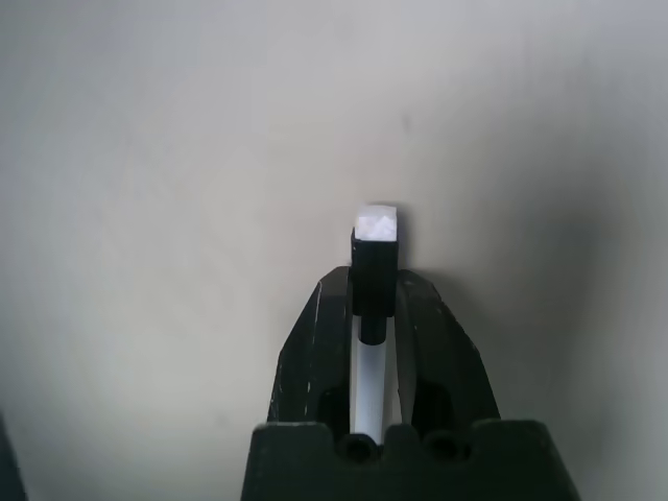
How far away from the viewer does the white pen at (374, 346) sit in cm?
12.9 centimetres
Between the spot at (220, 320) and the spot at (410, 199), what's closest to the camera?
the spot at (410, 199)
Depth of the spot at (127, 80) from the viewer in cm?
12.1 centimetres
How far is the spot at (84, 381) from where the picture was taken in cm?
15.8 centimetres
